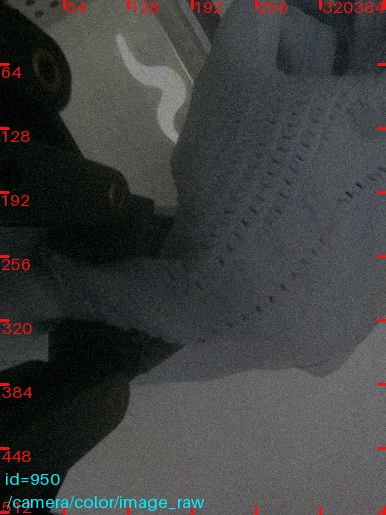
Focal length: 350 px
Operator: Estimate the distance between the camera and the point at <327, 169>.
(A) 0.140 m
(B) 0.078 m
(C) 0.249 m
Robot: (B)
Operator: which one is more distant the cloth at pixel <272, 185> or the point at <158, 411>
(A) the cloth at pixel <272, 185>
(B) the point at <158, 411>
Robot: (B)
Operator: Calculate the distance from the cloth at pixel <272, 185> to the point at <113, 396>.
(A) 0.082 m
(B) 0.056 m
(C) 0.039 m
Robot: (B)
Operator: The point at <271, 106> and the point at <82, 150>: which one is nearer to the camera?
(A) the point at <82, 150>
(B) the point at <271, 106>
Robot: (B)
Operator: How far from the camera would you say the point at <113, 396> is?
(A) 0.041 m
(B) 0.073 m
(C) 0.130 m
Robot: (B)
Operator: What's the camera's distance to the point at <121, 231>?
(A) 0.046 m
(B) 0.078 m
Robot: (B)
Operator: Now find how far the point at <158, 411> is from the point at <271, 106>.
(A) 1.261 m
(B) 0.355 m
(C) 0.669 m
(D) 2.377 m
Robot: (B)
